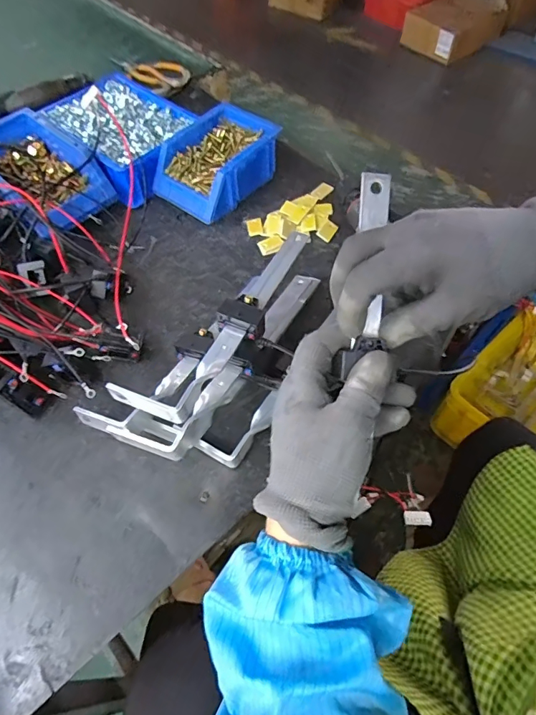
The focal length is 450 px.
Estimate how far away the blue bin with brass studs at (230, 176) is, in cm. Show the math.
Edge pixels: (167, 202), (268, 120)
Actual span across the line of sight ≈ 17.2 cm
Apparent span = √((268 − 167)² + (202 − 120)²) = 130 px
Distance = focal length × actual span ÷ apparent span = 450 × 17.2 ÷ 130 = 59.5 cm
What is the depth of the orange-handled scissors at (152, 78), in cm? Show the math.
Edge pixels: (112, 60), (190, 78)
Actual span across the line of sight ≈ 14.0 cm
Apparent span = √((190 − 112)² + (78 − 60)²) = 80 px
Distance = focal length × actual span ÷ apparent span = 450 × 14.0 ÷ 80 = 78.8 cm
